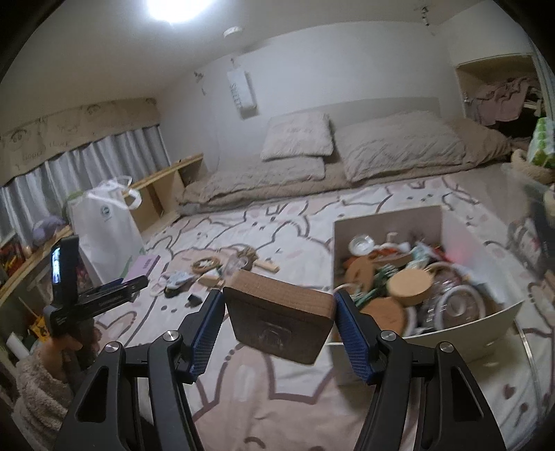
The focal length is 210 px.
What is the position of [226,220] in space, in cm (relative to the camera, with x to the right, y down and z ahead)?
(-23.9, -8.5, 95.0)

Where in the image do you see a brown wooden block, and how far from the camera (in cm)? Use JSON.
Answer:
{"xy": [281, 312], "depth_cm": 10.1}

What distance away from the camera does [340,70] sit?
972 mm

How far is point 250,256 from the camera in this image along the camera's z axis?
2.008 feet

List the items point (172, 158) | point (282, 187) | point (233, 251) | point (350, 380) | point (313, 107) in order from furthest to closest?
point (172, 158), point (313, 107), point (282, 187), point (233, 251), point (350, 380)

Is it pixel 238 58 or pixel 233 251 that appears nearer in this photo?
pixel 233 251

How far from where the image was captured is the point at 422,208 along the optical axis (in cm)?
38.4

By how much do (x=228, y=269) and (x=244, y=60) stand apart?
1326mm

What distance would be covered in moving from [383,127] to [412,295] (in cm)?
101.4

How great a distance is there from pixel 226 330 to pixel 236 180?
2.687ft

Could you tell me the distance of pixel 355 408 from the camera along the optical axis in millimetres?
198

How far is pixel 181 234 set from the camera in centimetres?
94.6

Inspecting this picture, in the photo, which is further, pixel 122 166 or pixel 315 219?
pixel 122 166

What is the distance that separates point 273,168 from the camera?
1.047 meters

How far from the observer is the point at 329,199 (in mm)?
828

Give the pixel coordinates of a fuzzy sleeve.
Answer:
(37,381)

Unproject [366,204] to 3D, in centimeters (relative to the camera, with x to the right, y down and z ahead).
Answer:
(31.0, -12.1, 71.1)

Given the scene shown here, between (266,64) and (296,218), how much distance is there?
3.517 feet

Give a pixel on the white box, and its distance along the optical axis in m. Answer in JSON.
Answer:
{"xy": [434, 336], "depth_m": 0.156}

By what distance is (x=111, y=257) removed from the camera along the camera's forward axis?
567 millimetres
